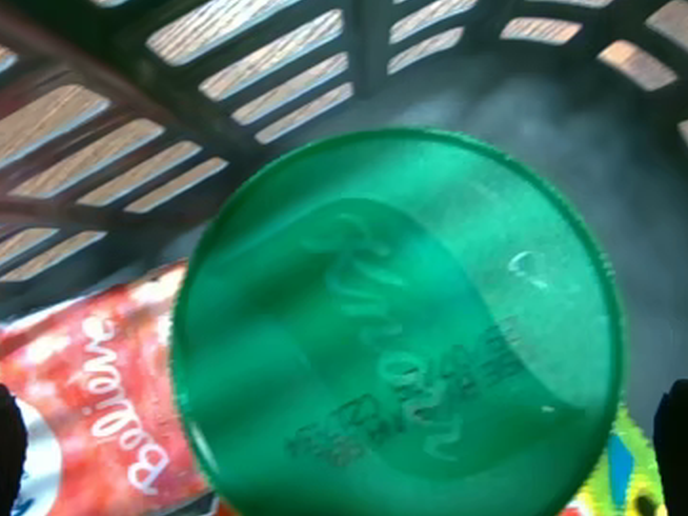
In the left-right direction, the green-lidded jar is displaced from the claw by 1 centimeter right.
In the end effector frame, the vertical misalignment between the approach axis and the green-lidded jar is 2 centimeters up.
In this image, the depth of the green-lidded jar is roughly 9 centimeters.
